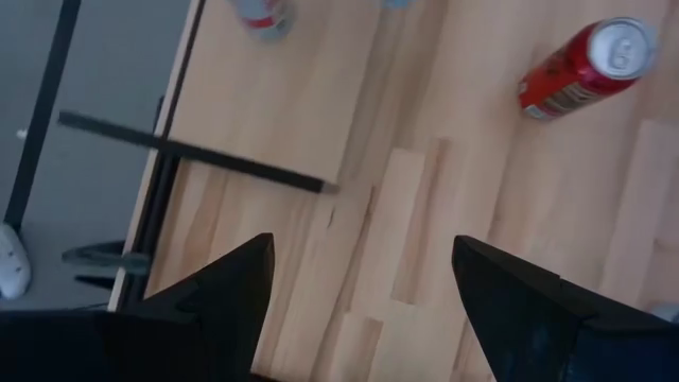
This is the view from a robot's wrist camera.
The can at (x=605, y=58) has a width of 0.058 m.
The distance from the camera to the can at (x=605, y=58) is 0.284 m.
